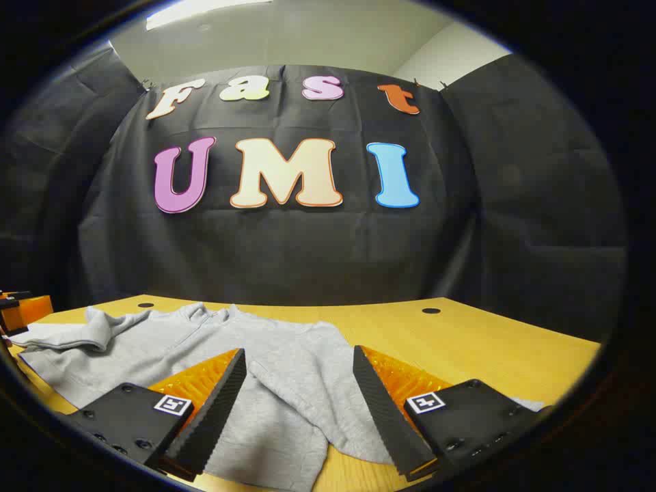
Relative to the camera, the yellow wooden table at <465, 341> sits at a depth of 32.9 centimeters.
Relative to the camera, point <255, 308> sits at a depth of 62.3 centimeters.
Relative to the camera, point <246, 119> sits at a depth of 68.9 centimeters.
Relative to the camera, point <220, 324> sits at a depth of 40.2 centimeters.
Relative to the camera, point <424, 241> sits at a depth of 73.0 centimeters.
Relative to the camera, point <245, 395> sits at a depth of 18.8 centimeters.
